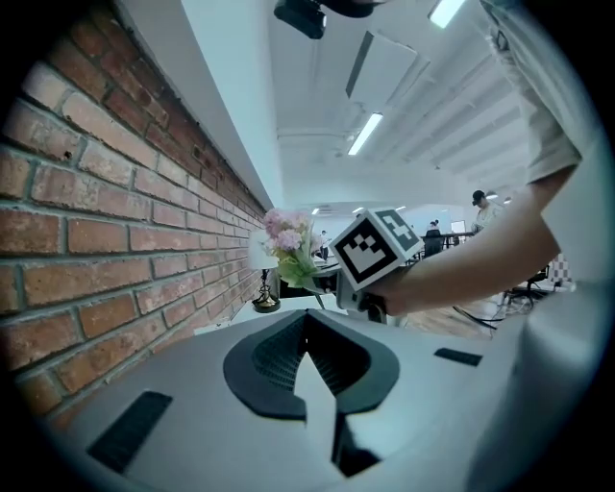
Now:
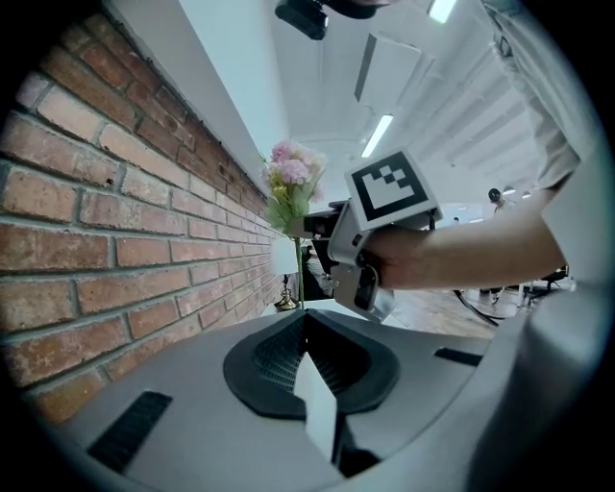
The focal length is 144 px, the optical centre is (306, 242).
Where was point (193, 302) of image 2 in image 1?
[156, 298]
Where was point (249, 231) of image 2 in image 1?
[225, 221]
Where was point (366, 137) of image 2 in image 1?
[354, 135]
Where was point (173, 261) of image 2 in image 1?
[132, 250]
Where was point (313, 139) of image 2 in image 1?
[300, 133]
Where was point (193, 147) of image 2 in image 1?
[166, 125]
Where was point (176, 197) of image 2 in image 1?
[140, 177]
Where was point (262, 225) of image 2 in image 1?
[242, 217]
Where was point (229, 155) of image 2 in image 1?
[207, 138]
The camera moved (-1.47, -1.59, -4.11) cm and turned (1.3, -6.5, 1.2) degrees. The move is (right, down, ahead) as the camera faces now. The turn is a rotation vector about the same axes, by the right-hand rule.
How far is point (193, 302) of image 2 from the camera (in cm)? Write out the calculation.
Match in image 1: (156, 298)
Lens distortion: too large to triangulate
Depth ≈ 27.8 cm
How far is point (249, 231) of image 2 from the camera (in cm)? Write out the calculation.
Match in image 1: (225, 221)
Lens distortion: too large to triangulate
Depth ≈ 66.6 cm
